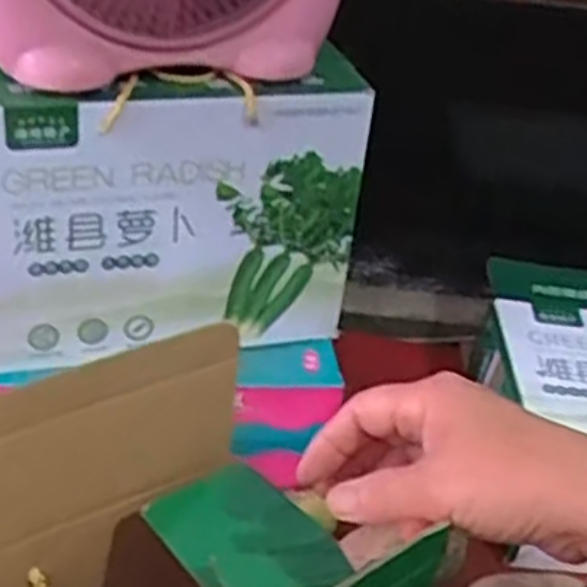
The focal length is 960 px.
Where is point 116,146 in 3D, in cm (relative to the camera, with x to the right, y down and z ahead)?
(-14.6, -12.2, 79.9)

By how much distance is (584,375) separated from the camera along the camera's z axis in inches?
39.37

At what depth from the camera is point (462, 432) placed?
0.38 metres

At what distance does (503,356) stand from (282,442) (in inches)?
10.32

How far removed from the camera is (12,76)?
77.6 cm

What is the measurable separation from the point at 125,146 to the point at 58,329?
190mm

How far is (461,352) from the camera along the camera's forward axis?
1220mm

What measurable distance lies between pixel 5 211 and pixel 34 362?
15.8 cm

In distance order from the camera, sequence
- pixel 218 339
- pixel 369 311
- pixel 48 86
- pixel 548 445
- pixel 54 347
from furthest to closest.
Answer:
pixel 369 311, pixel 54 347, pixel 48 86, pixel 218 339, pixel 548 445

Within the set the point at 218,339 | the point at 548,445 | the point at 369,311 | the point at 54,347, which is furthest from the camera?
the point at 369,311

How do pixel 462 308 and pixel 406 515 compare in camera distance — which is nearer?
pixel 406 515

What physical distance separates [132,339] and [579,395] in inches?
17.91

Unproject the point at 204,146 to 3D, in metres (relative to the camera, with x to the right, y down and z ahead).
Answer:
(-0.077, -0.126, 0.825)

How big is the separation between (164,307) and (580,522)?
607 millimetres

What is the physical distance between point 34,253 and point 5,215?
46 mm

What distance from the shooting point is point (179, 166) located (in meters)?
0.83

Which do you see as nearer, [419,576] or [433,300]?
[419,576]

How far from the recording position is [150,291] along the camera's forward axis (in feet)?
2.92

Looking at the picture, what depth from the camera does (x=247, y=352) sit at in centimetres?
94.6

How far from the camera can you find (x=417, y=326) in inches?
47.95

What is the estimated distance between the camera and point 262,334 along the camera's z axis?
3.135ft

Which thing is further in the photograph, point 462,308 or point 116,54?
point 462,308

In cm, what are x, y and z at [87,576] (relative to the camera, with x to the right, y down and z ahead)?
(-10.5, 14.4, 48.4)
